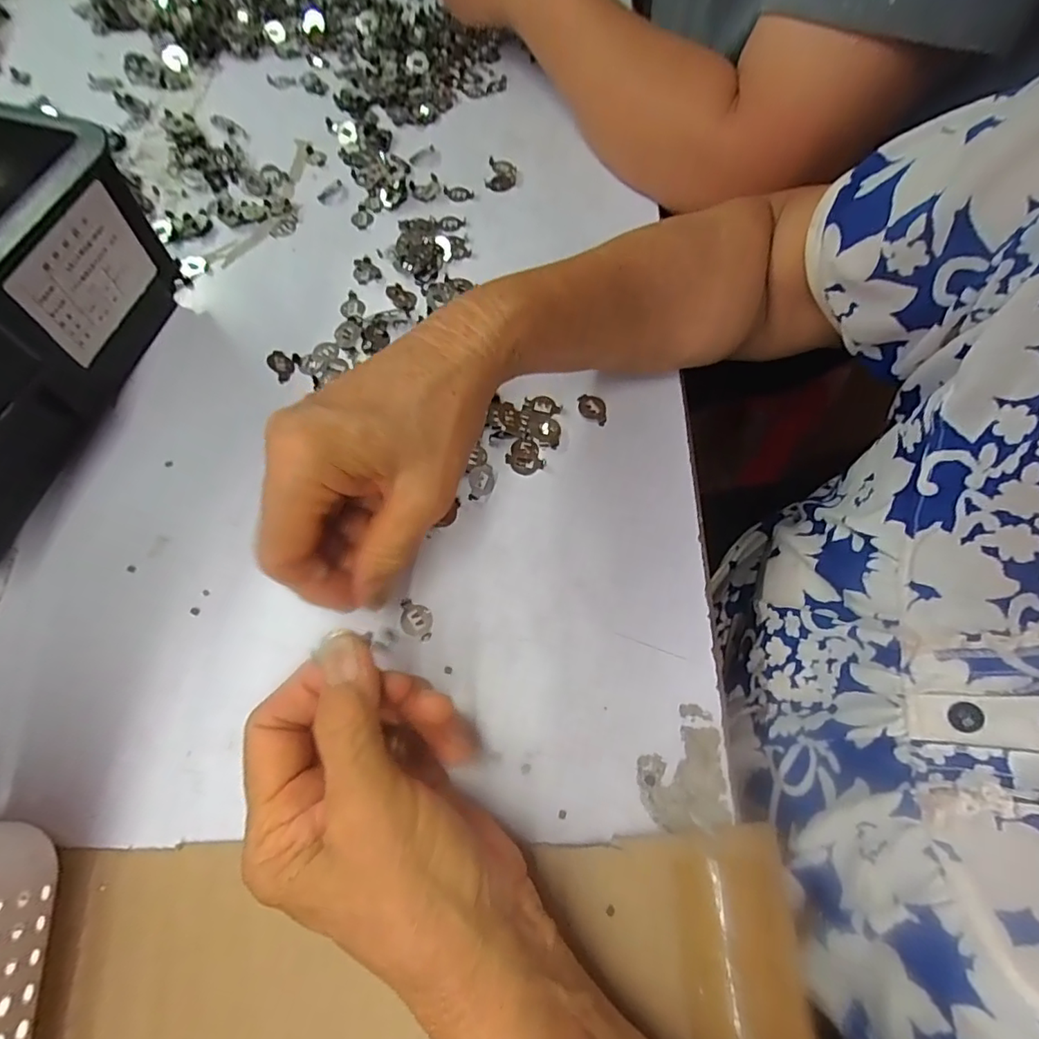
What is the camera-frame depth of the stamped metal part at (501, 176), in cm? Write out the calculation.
Edge pixels: (501, 159), (501, 192)
Real size across the line of sight ~ 2.5 cm
Size in pixels = 192 - 159 = 33 px
Focal length ~ 550 px
Distance from the camera = focal length * real size / size in pixels = 550 * 2.5 / 33 = 41.7 cm
